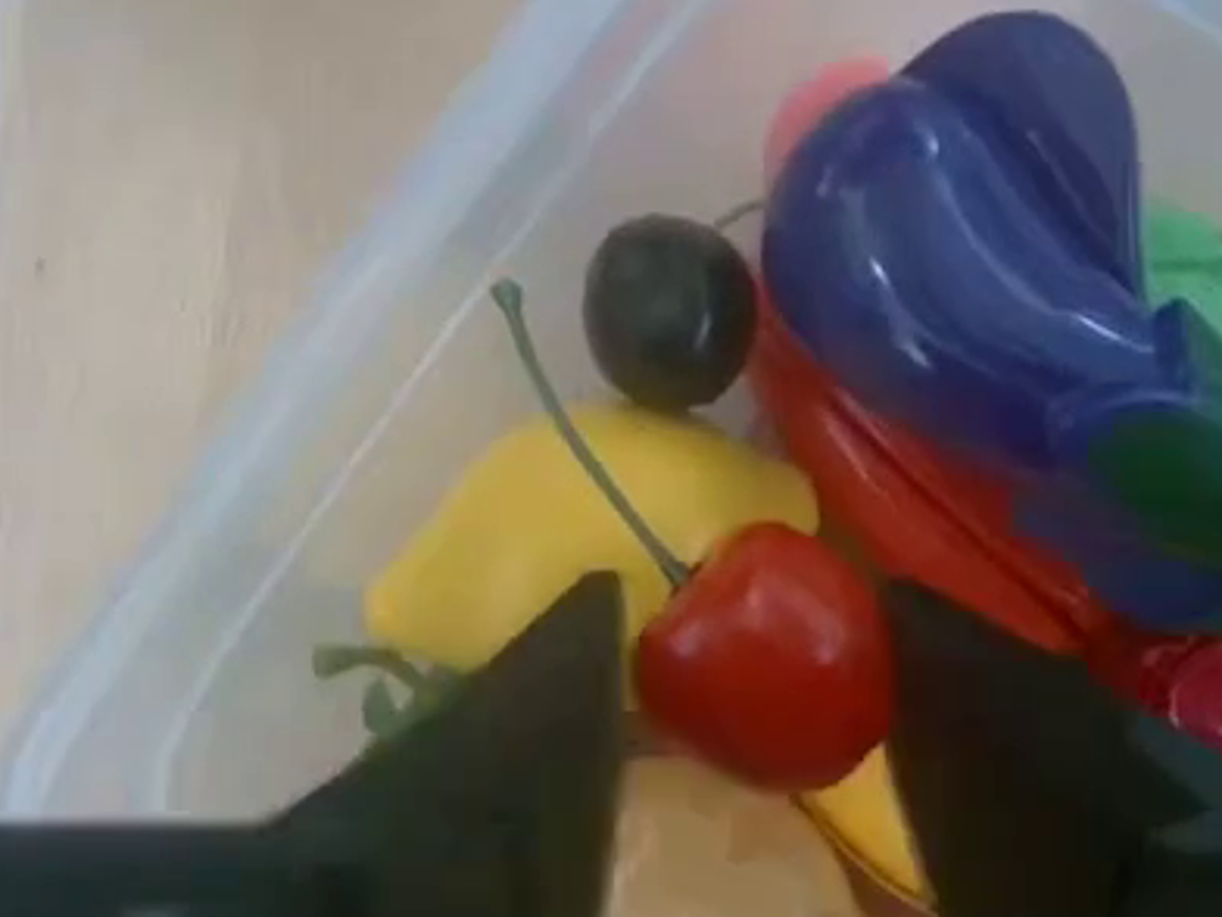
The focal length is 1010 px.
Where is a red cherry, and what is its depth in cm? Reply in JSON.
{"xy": [768, 656], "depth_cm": 9.1}
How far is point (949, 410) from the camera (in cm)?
11.6
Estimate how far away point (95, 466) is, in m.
0.185
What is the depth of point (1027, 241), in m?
0.107
